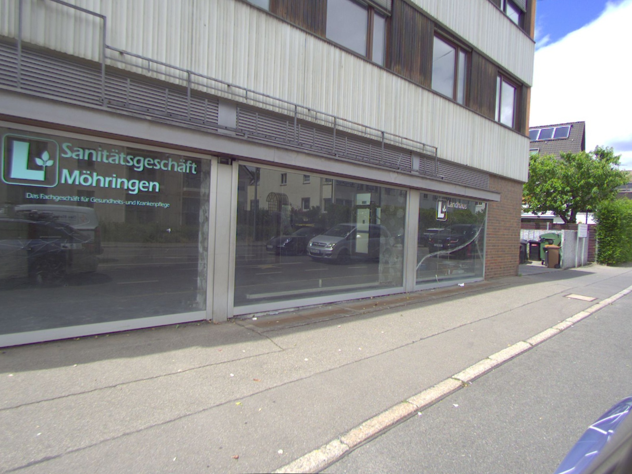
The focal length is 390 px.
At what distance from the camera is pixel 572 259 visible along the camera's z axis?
17819 mm

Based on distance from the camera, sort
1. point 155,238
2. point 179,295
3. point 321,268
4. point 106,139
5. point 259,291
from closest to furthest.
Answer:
point 106,139
point 179,295
point 259,291
point 155,238
point 321,268

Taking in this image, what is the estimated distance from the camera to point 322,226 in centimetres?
1998

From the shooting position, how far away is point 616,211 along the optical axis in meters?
19.4

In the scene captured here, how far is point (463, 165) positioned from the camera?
413 inches

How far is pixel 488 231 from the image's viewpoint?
11.5 metres

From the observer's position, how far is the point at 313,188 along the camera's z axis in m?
20.5

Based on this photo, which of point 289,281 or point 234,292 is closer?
point 234,292

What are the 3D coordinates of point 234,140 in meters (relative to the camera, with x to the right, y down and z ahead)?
(-1.13, -1.28, 5.30)

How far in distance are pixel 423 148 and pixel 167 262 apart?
7.24m

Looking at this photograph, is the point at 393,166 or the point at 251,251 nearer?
the point at 393,166

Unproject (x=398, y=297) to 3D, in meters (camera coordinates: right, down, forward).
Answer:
(1.66, 1.18, 8.10)

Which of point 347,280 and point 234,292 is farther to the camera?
point 347,280

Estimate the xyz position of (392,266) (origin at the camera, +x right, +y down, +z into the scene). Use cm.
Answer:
(174, 64, 921)

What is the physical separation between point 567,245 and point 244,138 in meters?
16.5

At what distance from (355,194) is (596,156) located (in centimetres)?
1314

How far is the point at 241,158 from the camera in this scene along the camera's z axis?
227 inches

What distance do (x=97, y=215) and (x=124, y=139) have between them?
5.17 meters

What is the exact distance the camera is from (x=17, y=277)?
293 inches

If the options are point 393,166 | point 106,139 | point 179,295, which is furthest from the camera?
point 393,166

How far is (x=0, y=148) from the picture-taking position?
7.12 m

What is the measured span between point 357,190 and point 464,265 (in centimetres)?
732

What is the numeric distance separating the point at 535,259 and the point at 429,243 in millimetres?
8082
